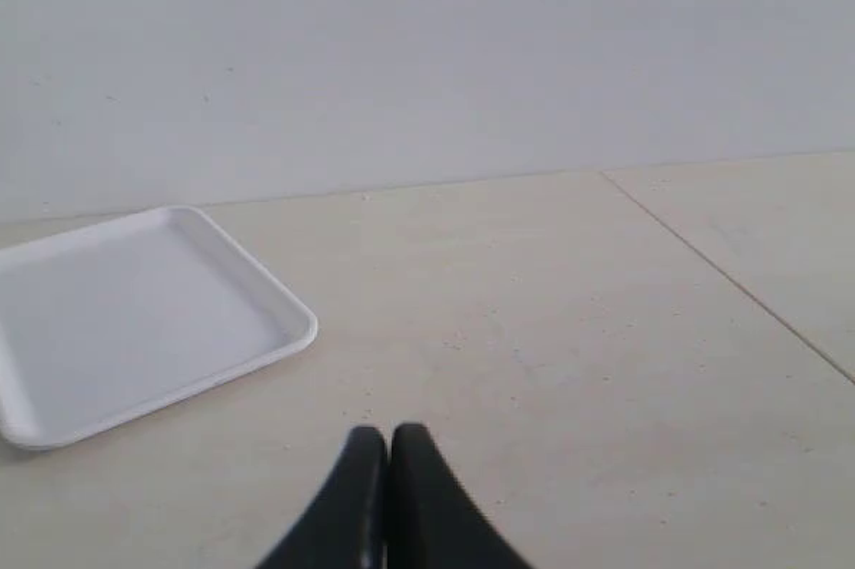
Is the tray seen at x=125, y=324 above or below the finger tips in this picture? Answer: In the picture, the tray seen at x=125, y=324 is above the finger tips.
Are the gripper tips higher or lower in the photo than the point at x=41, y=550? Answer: In the photo, the gripper tips appear higher than the point at x=41, y=550.
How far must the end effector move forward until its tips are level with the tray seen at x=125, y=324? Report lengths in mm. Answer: About 359mm along the axis.
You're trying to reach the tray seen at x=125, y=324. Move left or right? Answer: My answer: left.
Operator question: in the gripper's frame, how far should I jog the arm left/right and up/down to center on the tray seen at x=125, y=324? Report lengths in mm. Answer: It's 183mm to the left and 127mm down.
